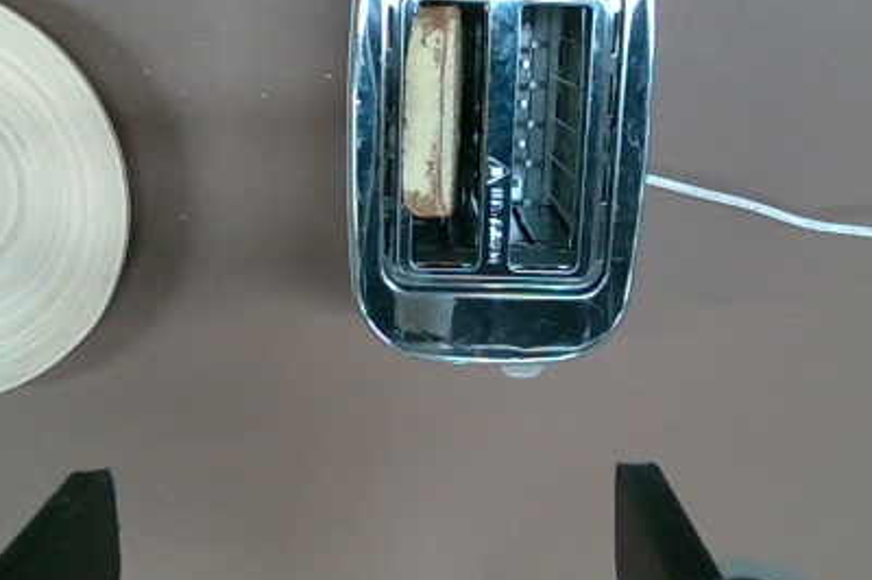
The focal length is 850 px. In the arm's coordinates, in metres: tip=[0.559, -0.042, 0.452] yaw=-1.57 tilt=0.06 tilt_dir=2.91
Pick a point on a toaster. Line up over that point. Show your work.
Toaster: pixel (502, 22)
Spot straight below the gripper: (405, 193)
Error right in the picture: about 0.049 m
Error up in the picture: about 0.086 m
Picture right, in the arm's axes = (cos(yaw), sin(yaw)) = (cos(-1.57), sin(-1.57)) = (0.001, -1.000)
Picture up, in the arm's axes = (-sin(yaw), cos(yaw)) = (1.000, 0.001)
Move = error right * picture right + error up * picture up = 0.049 * (0.001, -1.000) + 0.086 * (1.000, 0.001) = (0.086, -0.049) m
Goal = tip + move = (0.559, -0.042) + (0.086, -0.049) = (0.645, -0.091) m
Distance to move = sqrt(0.086^2 + (-0.049)^2) = 0.099 m
Lined up already (within 0.02 m)? 0.099 >= 0.02, so no
